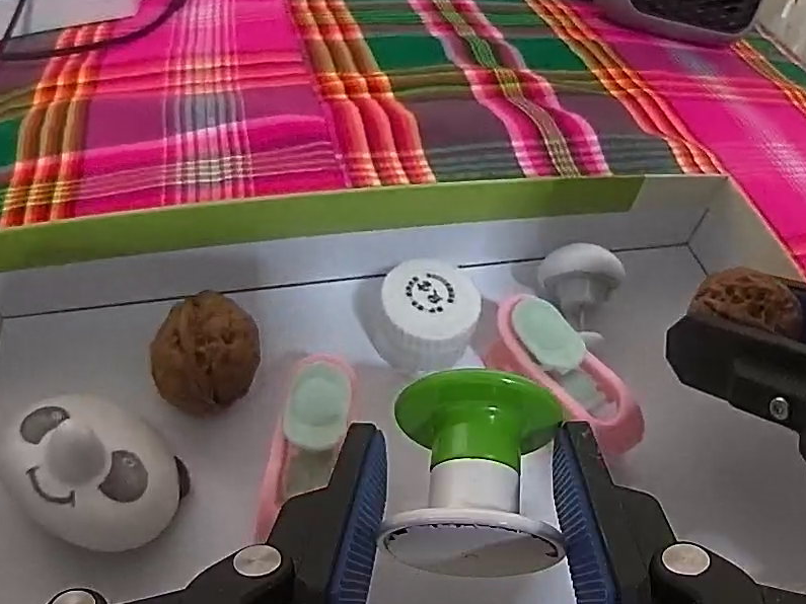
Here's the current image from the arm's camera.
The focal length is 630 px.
- For reaching the green-capped stopper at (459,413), does the white cap at (426,321) go up or down in the picture?
[A] down
[B] up
- A
- The white oval gadget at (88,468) is where the white cap at (426,321) has to end up. Which way does it move, left or right?
[A] right
[B] left
- B
- As the image shows it, is the white oval gadget left or right of the green-capped stopper?
[A] left
[B] right
- A
- To get to the white oval gadget, does the white cap at (426,321) need to travel up or down in the frame?
[A] up
[B] down
- B
